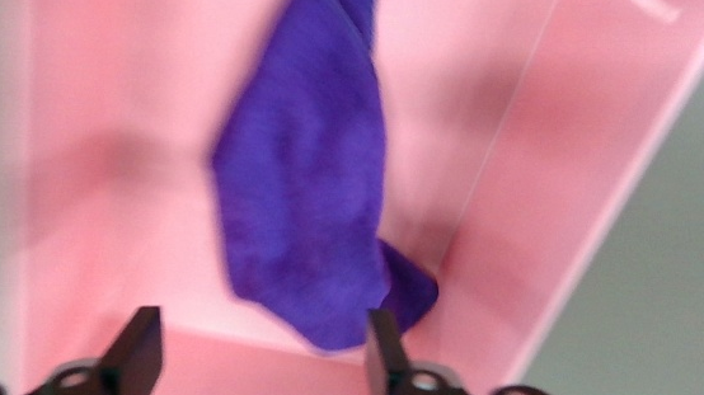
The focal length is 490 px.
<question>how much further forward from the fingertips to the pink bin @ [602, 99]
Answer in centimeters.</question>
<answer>About 5.6 centimeters.</answer>
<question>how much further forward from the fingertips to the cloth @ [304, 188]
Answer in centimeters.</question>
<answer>About 12.0 centimeters.</answer>
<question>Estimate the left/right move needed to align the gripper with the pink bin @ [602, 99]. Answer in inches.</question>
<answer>About 5.6 inches right, I think.</answer>
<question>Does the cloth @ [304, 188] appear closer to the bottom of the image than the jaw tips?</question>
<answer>No.</answer>
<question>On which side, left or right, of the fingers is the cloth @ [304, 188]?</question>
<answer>Right, judging by the image.</answer>
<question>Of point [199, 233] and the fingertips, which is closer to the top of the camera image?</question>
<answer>Point [199, 233] is nearer the top of the camera image than the fingertips.</answer>
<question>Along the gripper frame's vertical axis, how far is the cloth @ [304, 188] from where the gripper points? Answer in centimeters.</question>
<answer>It's 2.5 centimeters up.</answer>
